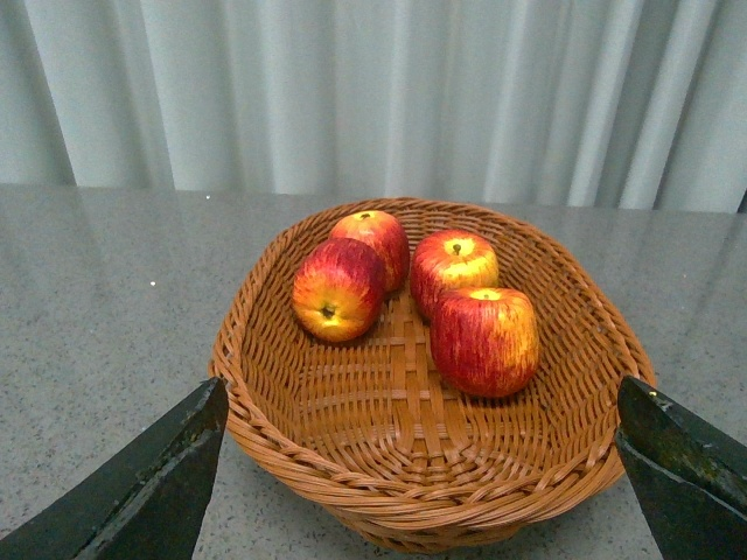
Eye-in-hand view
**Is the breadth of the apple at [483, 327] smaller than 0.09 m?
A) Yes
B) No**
A

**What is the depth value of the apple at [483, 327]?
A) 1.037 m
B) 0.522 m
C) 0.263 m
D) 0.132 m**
C

